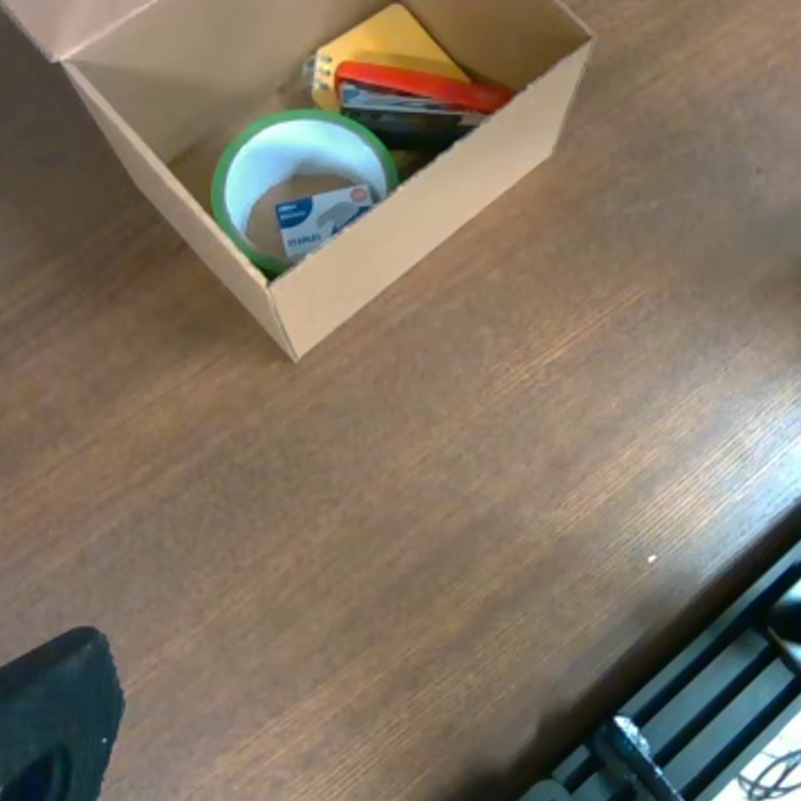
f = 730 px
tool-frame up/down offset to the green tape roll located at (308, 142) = up by 0.029 m
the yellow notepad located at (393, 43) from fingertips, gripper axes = left by 0.050 m, then up by 0.075 m, then forward by 0.390 m
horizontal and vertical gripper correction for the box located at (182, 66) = left by 0.144 m, then up by 0.066 m
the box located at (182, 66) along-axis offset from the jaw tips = 0.314 m
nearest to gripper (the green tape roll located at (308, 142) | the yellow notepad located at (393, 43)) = the green tape roll
